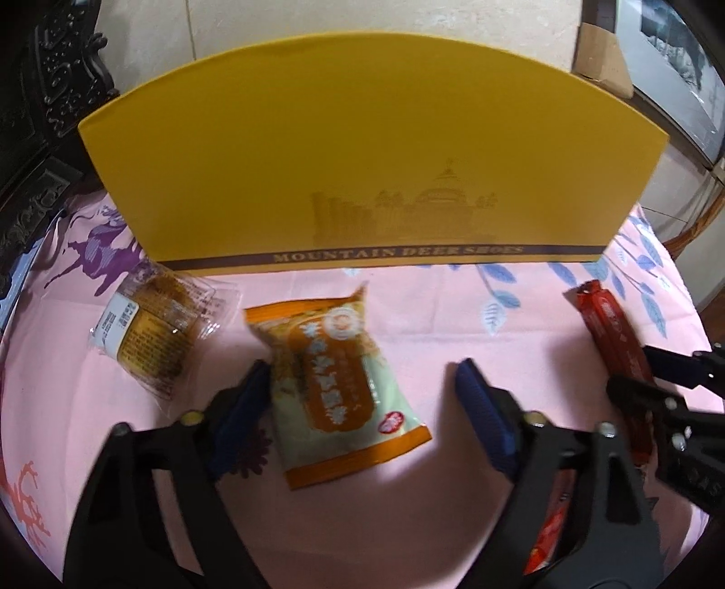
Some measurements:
From the lens, the yellow shoe box at x=354, y=172 is about 10.6 centimetres away.
For point x=290, y=197 versus point x=317, y=65, the deeper object is point x=290, y=197.
Point x=243, y=504 has a depth from the camera of 8.1 centimetres.
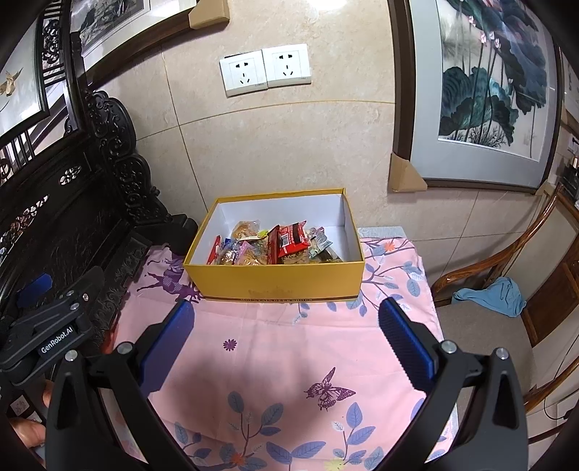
From the lens, the pink patterned cloth at x=290, y=362 is about 34.2 centimetres away.
For the red packet at x=291, y=240 versus point x=287, y=391, the deeper object is the red packet at x=291, y=240.
Point x=210, y=298 has a depth from the camera of 45.3 centimetres.
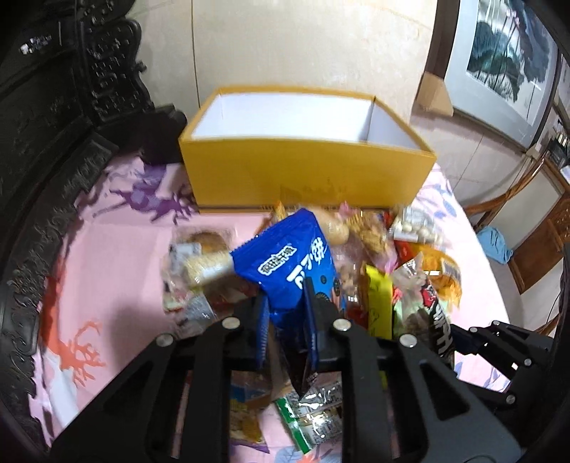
From the lens, the blue cookie packet at x=288, y=263 is about 12.2 centimetres away.
For point x=286, y=306 versus the open yellow box at x=306, y=171, the deeper object is the open yellow box at x=306, y=171.
Point x=143, y=278 has a depth from the camera of 23.0 centimetres.
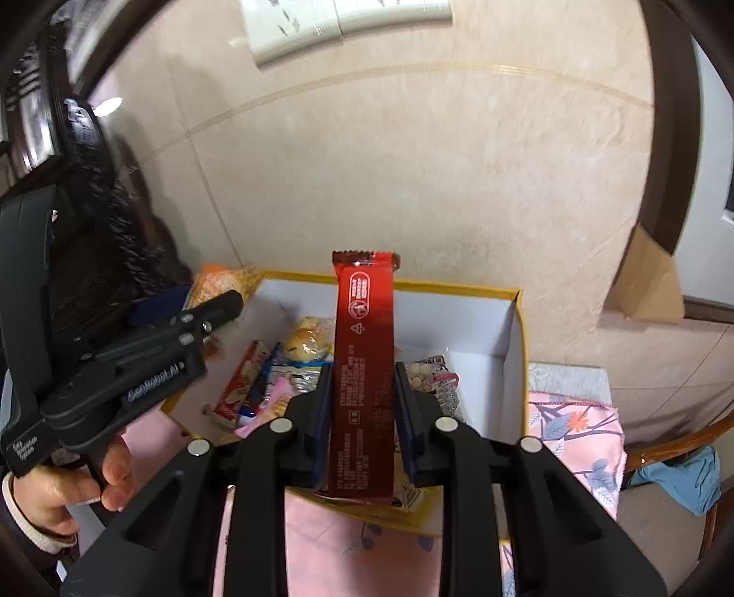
From the lens, point x=207, y=205 is about 31.7 centimetres away.
For point x=395, y=189 versus the red snack bar at x=364, y=368, the deeper object is point x=395, y=189.
Point x=498, y=313 has a depth from the camera of 27.7 centimetres.
